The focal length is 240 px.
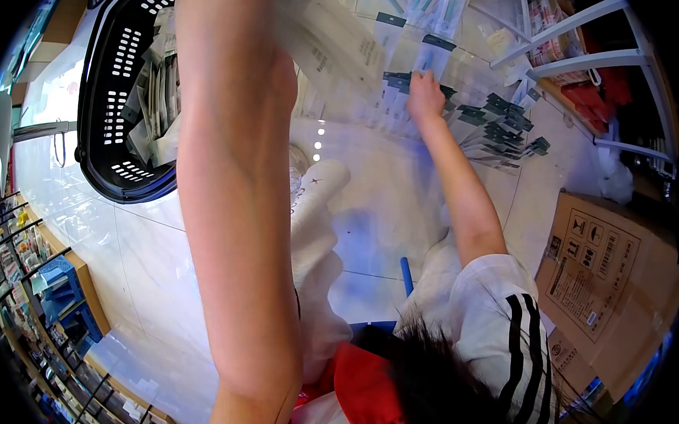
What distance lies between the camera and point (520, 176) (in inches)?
24.65

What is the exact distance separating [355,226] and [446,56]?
1.720 feet

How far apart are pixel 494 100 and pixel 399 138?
11.03 inches

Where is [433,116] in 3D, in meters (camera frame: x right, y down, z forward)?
(0.156, -0.156, 0.344)

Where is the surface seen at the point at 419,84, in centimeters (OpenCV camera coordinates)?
(14.3, -22.4, 35.4)

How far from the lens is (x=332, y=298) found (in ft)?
2.364

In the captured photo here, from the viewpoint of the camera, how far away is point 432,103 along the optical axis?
34.4 centimetres

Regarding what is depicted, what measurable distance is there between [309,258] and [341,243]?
0.441 meters

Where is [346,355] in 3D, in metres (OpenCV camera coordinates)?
(0.009, 0.167, 0.236)

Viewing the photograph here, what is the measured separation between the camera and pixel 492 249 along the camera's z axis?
24.5 centimetres

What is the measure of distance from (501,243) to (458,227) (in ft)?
0.238

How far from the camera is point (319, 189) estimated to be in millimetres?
339

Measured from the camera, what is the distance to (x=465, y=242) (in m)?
0.288

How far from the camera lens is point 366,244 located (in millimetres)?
700

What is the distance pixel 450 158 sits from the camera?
1.044 ft

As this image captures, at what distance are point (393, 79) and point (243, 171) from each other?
459 millimetres

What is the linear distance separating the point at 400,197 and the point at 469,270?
44.3cm

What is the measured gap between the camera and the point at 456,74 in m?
0.532
